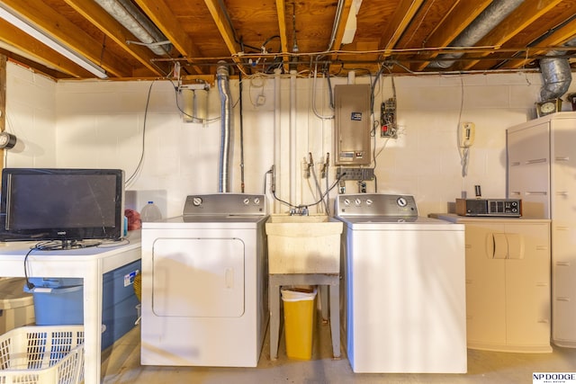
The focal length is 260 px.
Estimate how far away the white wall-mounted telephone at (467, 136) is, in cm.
237.7
